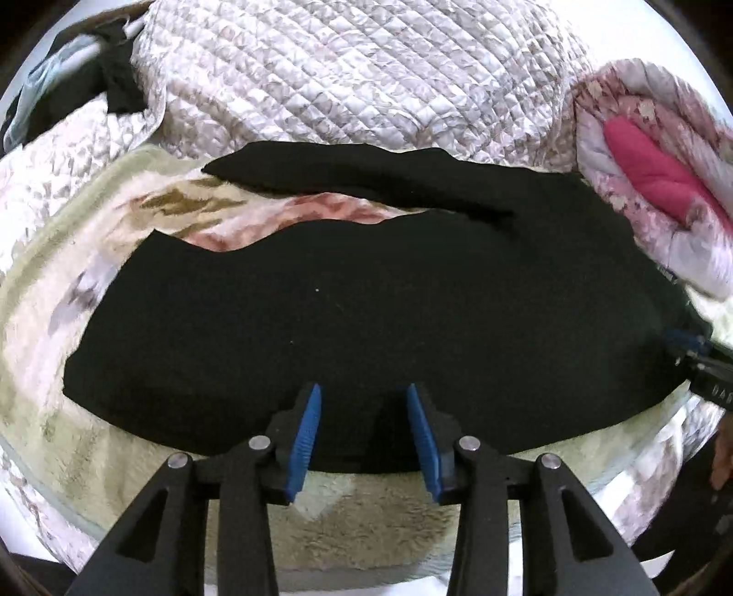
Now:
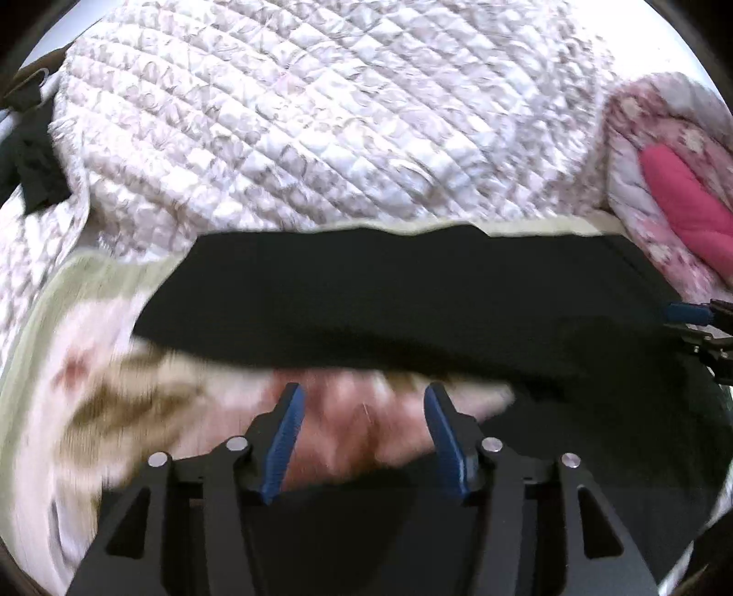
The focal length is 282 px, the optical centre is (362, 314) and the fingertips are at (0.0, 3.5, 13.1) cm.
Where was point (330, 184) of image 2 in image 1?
[346, 121]
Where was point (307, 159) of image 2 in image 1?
[332, 102]
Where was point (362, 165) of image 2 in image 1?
[370, 110]
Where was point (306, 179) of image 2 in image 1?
[330, 115]
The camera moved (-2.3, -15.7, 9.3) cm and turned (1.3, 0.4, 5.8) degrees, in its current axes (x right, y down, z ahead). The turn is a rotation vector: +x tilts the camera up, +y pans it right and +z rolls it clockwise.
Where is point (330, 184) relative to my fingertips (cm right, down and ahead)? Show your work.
In image 1: (346, 121)
Lens distortion: too large to triangulate
Estimated depth: about 29.9 cm
Right of the camera: about -3.7 cm
Down from the camera: about -14.9 cm
Offset = (right, down, depth) - fingertips = (-3.7, -14.9, 29.9) - (0.0, 3.5, 13.1) = (-3.7, -18.4, 16.8) cm
Between the fingers? no
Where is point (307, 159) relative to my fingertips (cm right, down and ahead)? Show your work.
In image 1: (332, 102)
Lens distortion: too large to triangulate
Estimated depth: about 27.7 cm
Right of the camera: about -6.2 cm
Down from the camera: about -17.3 cm
Offset = (right, down, depth) - fingertips = (-6.2, -17.3, 27.7) - (0.0, 3.5, 13.1) = (-6.2, -20.8, 14.6) cm
Between the fingers? no
